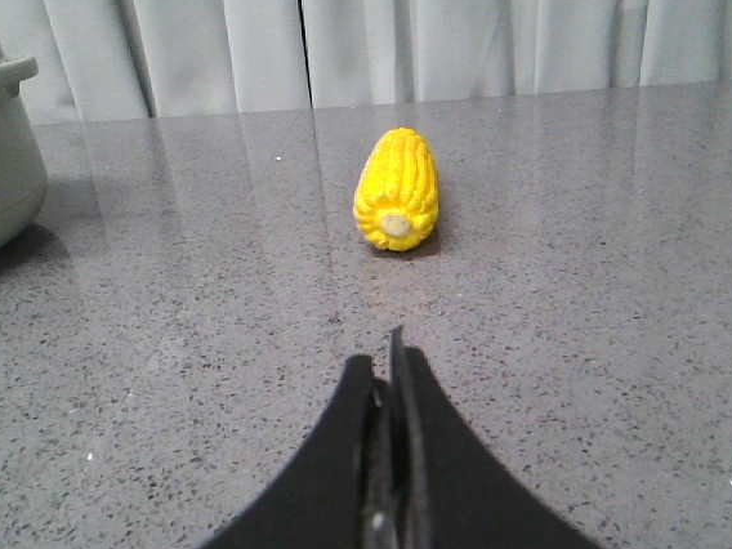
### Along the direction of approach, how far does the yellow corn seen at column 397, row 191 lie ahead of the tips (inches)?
about 9.8 inches

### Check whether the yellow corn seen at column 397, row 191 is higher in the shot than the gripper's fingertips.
yes

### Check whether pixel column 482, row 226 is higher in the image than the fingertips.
yes

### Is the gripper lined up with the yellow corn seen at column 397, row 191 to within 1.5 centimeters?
no

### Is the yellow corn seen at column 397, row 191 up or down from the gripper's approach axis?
down

